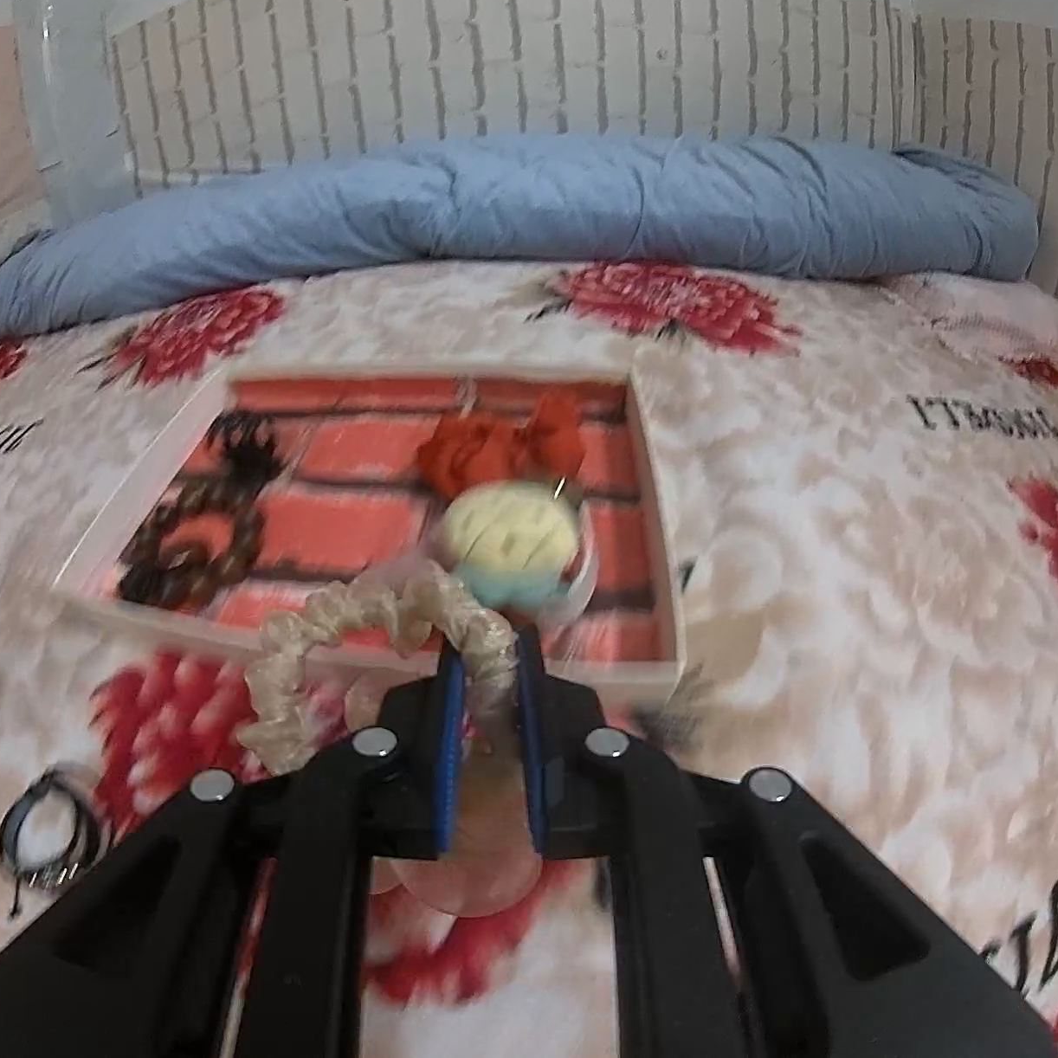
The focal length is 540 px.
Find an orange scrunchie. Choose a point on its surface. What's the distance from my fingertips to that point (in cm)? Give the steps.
Where the fingertips would meet: pixel (491, 647), depth ≈ 12.9 cm
Orange scrunchie: pixel (474, 450), depth ≈ 29.0 cm
Ahead = object depth - fingertip depth = 29.0 - 12.9 = 16.1 cm
Right of the fingertips ≈ -0.8 cm
Down from the fingertips ≈ -6.4 cm
Straight-line distance = √(ahead² + right² + down²) = √(16.1² + (-0.8)² + (-6.4)²) = 17.3 cm
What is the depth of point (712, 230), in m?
0.59
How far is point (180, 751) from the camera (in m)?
0.20
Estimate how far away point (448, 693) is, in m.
0.09
